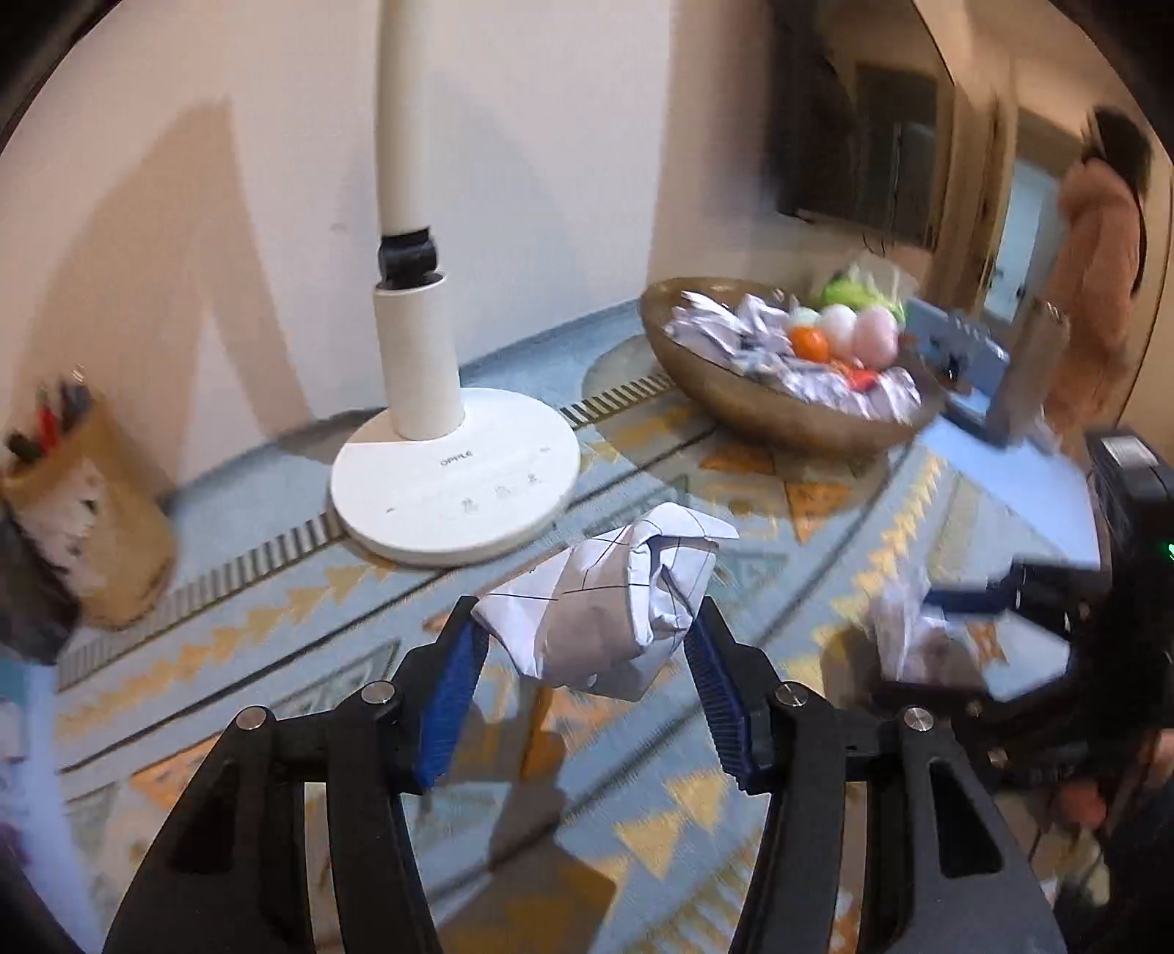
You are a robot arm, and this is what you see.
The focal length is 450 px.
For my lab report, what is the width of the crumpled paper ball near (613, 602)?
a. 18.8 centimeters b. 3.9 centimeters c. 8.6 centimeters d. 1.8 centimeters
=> b
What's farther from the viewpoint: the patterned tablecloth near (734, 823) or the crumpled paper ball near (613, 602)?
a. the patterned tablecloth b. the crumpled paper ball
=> a
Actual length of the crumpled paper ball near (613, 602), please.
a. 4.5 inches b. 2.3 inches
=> b
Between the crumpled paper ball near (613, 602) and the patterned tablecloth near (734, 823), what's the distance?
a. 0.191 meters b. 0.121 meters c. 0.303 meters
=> b
